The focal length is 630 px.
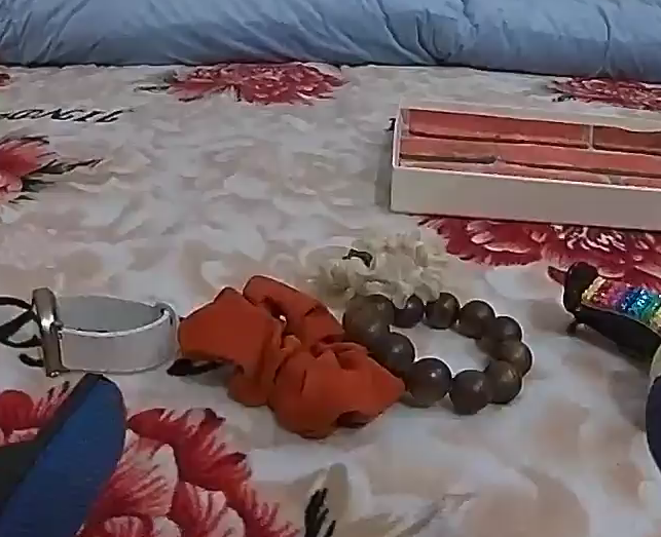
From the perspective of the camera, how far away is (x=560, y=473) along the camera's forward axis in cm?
22.8

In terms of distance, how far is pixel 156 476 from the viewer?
22.4 centimetres

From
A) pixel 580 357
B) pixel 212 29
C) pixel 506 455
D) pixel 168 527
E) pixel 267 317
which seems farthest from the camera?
pixel 212 29

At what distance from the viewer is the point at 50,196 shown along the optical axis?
1.528ft

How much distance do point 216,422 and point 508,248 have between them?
0.25 metres

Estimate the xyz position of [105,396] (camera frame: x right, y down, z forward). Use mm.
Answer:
(-40, 24, 108)

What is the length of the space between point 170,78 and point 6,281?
0.61 metres

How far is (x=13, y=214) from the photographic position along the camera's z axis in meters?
0.44

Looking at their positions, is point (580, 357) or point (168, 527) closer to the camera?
point (168, 527)

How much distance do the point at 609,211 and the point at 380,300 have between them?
21.6 centimetres

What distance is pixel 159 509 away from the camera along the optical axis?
210mm

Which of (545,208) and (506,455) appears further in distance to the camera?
(545,208)

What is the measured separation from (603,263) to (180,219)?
29.4cm

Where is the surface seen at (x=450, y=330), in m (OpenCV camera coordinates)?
(0.064, 0.033, 0.334)

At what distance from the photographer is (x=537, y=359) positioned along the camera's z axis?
12.00 inches

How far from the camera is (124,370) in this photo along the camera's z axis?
28.7 centimetres

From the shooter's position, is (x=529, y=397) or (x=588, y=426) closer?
(x=588, y=426)

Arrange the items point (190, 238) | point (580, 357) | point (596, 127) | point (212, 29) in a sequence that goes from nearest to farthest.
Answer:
point (580, 357)
point (190, 238)
point (596, 127)
point (212, 29)

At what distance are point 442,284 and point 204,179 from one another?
23.4 centimetres

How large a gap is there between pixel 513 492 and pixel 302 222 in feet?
0.89

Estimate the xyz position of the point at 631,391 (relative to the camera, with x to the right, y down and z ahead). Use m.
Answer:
(0.141, 0.061, 0.274)

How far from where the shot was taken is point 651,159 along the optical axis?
0.60m

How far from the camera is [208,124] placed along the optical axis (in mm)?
666
